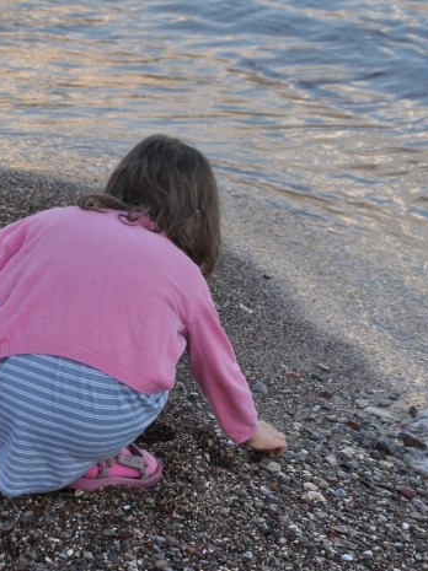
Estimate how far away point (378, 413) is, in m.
4.516
